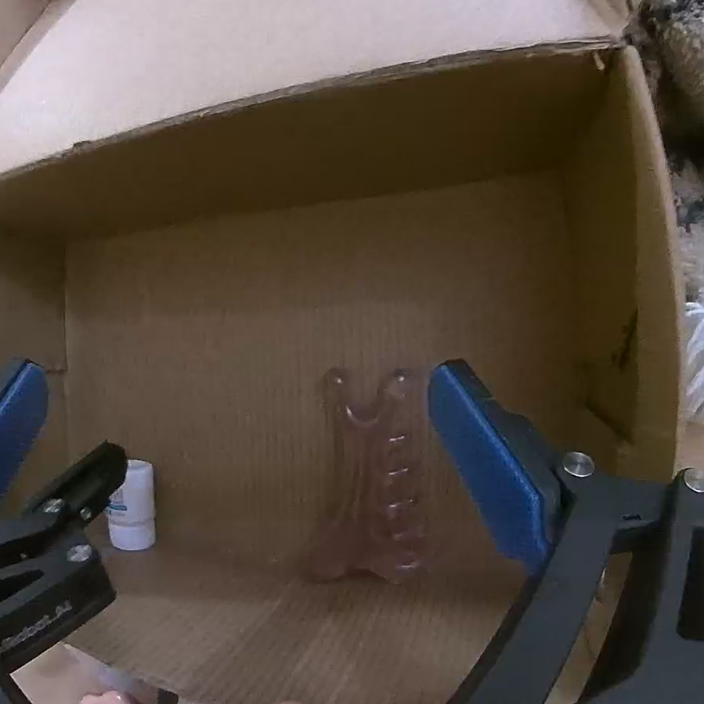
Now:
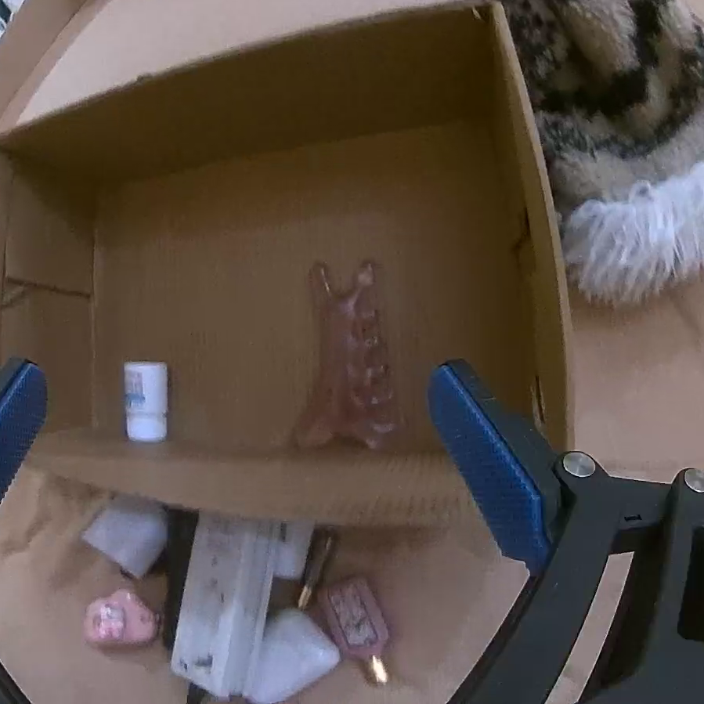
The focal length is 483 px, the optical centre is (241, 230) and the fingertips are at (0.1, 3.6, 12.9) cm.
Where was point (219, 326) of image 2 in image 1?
[213, 429]
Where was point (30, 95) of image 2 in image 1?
out of view
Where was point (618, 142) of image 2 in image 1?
out of view
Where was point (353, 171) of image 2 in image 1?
[382, 241]
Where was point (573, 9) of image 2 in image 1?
[678, 33]
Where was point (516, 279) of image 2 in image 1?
[579, 405]
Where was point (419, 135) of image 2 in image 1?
[467, 197]
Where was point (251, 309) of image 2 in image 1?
[251, 413]
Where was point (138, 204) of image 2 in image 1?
[116, 266]
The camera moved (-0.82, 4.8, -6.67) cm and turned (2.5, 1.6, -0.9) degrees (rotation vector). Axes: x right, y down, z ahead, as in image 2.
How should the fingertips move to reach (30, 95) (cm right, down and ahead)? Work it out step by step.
Match in image 1: out of view, so can't triangulate
Estimated depth ≈ 26.8 cm
Right of the camera ≈ -12.9 cm
Down from the camera ≈ -8.2 cm
Offset = (right, down, depth) − fingertips = (-12.9, -8.2, 26.8) − (0.1, 3.6, 12.9) = (-13.0, -11.8, 13.9) cm
If I closed now, would that point be between the fingertips? no
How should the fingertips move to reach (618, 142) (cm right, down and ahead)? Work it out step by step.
Match in image 1: out of view, so can't triangulate
Estimated depth ≈ 21.0 cm
Right of the camera ≈ 21.4 cm
Down from the camera ≈ -5.0 cm
Offset = (right, down, depth) − fingertips = (21.4, -5.0, 21.0) − (0.1, 3.6, 12.9) = (21.3, -8.6, 8.1) cm
If I closed now, would that point be between the fingertips? no
